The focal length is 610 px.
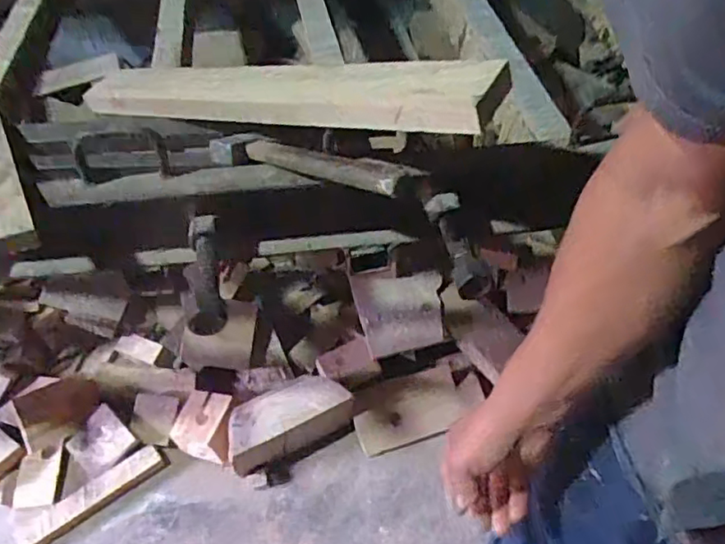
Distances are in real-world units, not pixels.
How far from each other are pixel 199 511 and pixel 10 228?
840mm

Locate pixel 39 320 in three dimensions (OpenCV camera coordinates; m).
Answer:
(-0.760, 0.113, 1.378)

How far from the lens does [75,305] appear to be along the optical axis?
4.583 feet

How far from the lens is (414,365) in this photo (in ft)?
4.643

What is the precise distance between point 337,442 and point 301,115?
861 mm

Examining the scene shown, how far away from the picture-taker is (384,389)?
4.509ft

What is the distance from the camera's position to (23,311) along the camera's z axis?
4.470ft

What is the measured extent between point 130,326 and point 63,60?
78.2 centimetres

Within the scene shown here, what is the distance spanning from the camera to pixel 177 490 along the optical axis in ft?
4.134

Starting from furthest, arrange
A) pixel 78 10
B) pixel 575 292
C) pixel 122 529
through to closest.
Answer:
pixel 78 10 > pixel 122 529 > pixel 575 292

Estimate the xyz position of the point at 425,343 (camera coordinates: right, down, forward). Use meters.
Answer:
(0.147, 0.167, 1.443)

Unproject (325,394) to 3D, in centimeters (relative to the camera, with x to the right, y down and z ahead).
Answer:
(-8.0, 26.2, 129.5)

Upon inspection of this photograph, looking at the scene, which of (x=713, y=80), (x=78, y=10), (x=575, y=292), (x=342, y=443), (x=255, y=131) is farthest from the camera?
(x=78, y=10)

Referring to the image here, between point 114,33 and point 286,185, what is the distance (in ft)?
3.832

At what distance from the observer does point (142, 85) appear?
2.923ft

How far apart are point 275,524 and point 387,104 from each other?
0.955 m

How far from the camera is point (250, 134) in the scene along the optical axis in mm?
812

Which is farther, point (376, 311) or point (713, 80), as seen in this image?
point (376, 311)

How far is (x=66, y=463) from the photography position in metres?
1.269

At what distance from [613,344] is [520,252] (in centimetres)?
99.5

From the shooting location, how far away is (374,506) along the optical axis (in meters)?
1.302

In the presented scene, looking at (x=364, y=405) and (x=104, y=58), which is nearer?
(x=364, y=405)

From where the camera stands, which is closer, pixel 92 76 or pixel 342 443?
pixel 342 443
